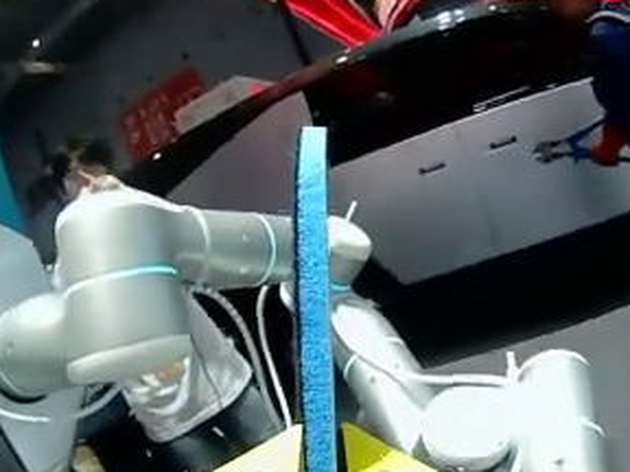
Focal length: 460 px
the insole near 318,416 depth estimate: 0.09 m
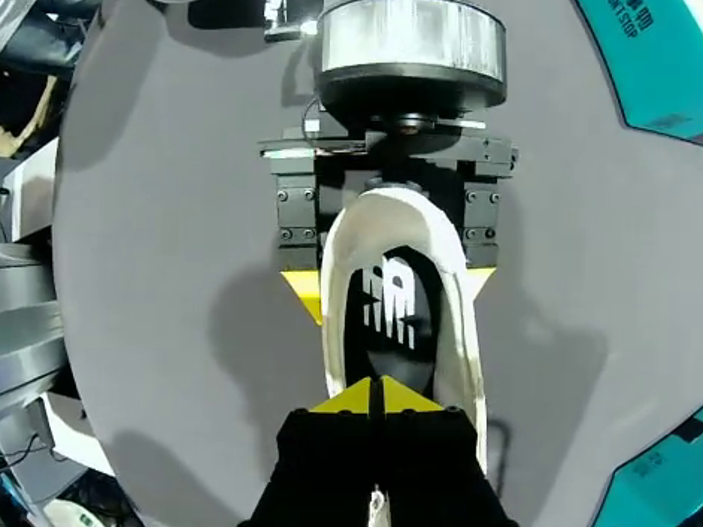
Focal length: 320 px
pixel 212,133 depth estimate: 0.22 m
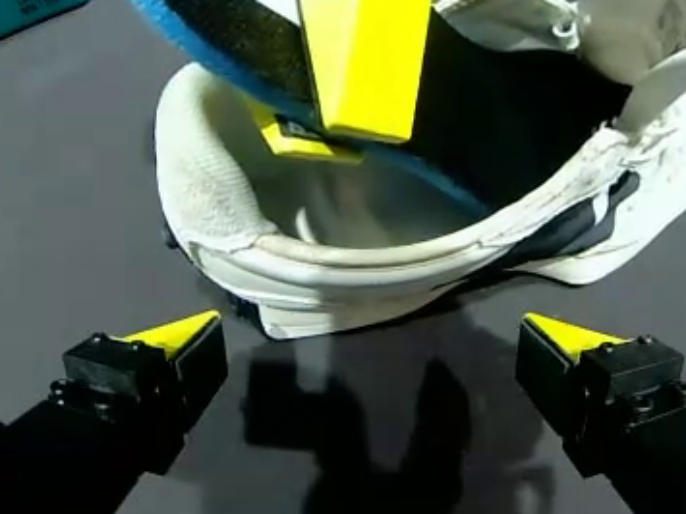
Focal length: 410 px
pixel 663,182 depth estimate: 0.15 m
